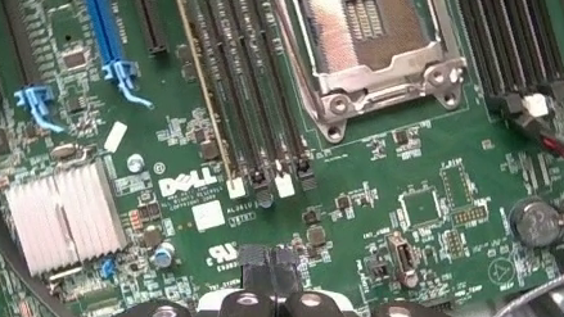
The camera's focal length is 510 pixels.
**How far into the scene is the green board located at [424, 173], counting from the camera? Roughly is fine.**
roughly 24cm

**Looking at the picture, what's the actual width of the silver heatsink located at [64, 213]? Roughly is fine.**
roughly 5cm

